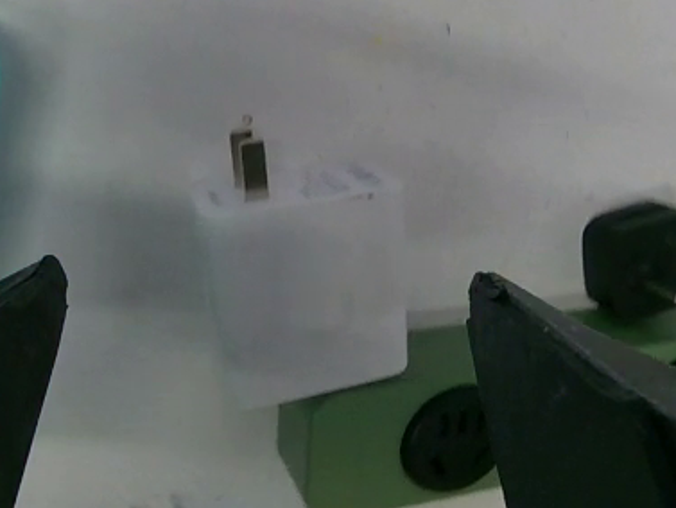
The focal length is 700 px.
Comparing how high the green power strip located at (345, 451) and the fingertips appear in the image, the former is lower.
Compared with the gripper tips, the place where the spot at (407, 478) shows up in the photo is lower.
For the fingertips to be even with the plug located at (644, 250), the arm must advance 5.2 cm.
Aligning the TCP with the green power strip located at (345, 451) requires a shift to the right.
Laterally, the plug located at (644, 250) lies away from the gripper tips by 11.9 cm right.
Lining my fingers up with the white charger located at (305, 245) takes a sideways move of 0.9 cm right.
